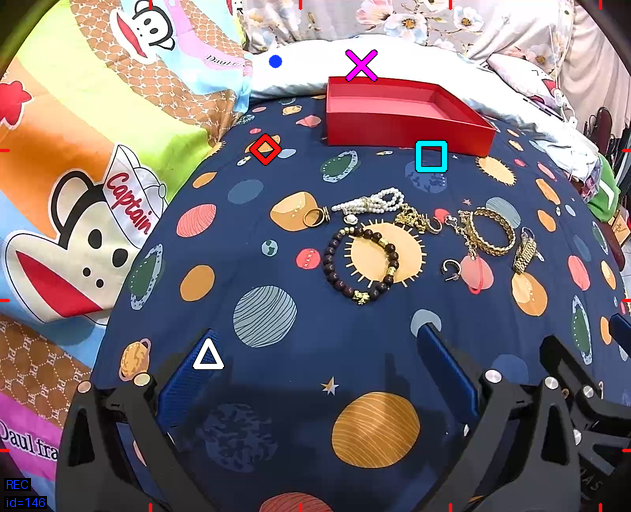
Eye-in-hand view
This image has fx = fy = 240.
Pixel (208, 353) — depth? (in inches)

4.0

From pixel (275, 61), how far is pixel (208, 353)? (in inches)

33.8

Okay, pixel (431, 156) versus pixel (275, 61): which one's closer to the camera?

pixel (431, 156)

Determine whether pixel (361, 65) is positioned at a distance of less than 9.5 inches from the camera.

No.

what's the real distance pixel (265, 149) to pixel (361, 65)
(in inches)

18.0

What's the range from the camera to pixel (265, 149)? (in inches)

12.0

